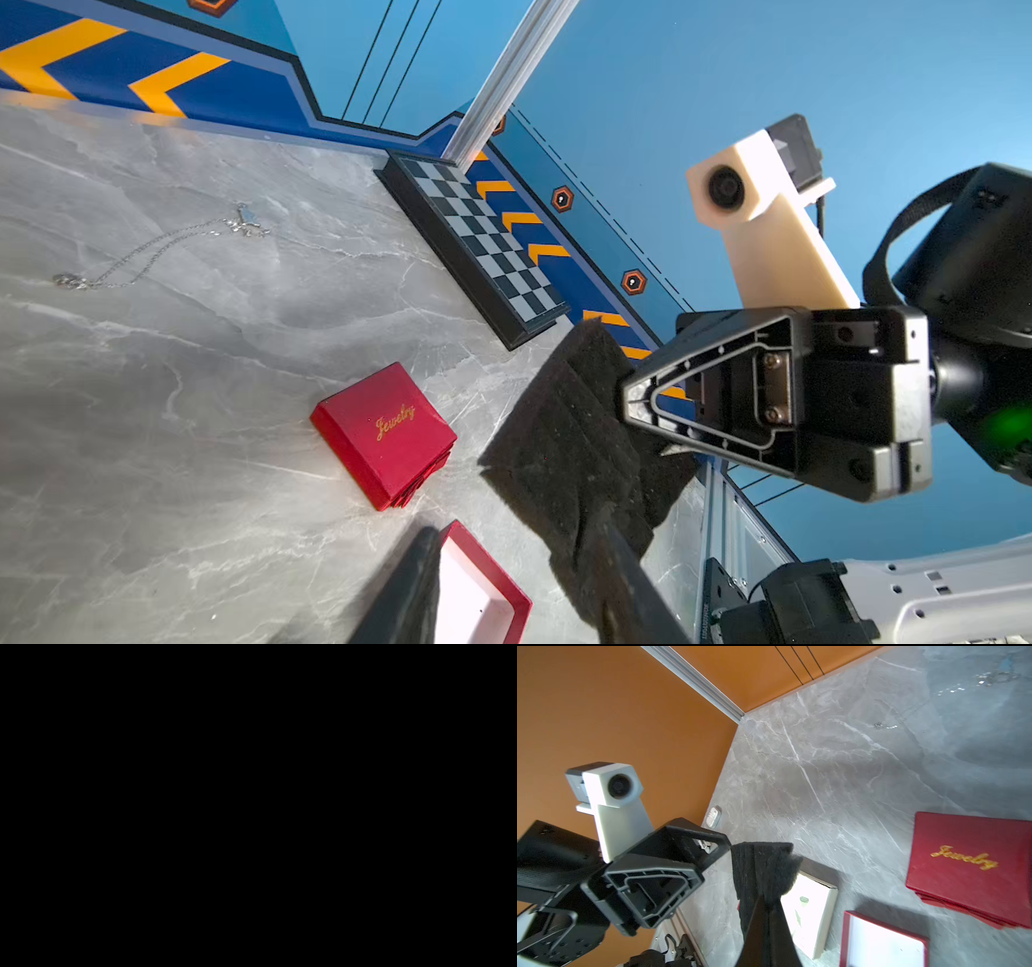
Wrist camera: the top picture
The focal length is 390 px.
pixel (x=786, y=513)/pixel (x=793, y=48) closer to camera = pixel (x=793, y=48)
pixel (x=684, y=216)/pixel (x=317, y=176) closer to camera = pixel (x=317, y=176)
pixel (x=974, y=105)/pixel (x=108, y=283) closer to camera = pixel (x=108, y=283)
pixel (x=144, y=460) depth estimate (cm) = 22.3
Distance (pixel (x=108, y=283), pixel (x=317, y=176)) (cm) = 25.5
